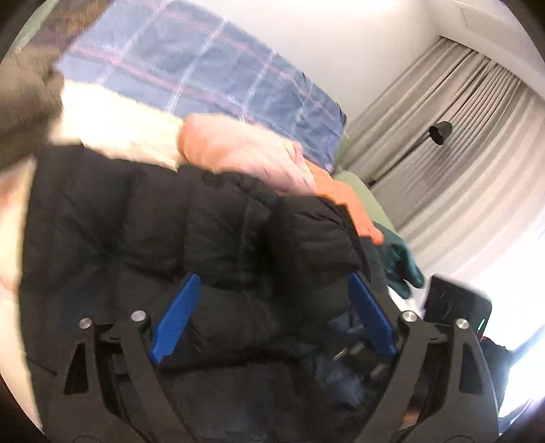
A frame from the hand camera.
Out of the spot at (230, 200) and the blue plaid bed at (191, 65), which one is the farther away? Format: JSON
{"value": "blue plaid bed at (191, 65)"}
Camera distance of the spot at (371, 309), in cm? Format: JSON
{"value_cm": 8.2}
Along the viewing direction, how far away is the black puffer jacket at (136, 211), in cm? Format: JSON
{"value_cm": 16.4}
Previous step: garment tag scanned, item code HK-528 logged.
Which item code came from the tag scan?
The tag scan logged item code HK-528.
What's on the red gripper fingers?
The fingers are blue, not red; screws are visible near them.
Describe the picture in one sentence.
A gripper with blue fingers is at a black puffy garment spread out in front of a blue plaid cover, with other coloured fabrics behind it and a big white round object on the right.
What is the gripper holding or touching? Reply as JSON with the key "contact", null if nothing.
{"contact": "black puffy garment"}
